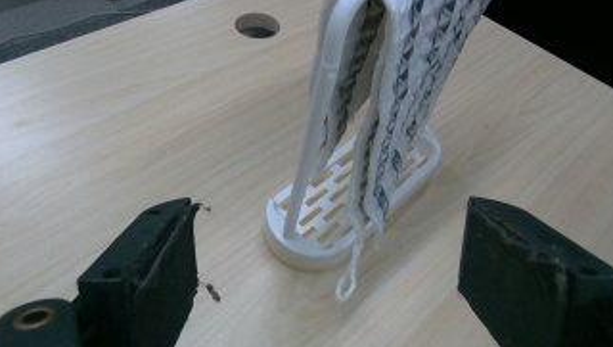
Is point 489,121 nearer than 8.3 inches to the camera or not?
No.
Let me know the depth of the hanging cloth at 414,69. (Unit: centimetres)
19.1 centimetres.
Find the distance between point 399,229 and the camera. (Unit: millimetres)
315 millimetres.
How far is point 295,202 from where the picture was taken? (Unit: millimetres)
238 millimetres.
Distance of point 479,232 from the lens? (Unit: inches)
3.5 inches.
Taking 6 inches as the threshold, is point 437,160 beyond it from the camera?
Yes.
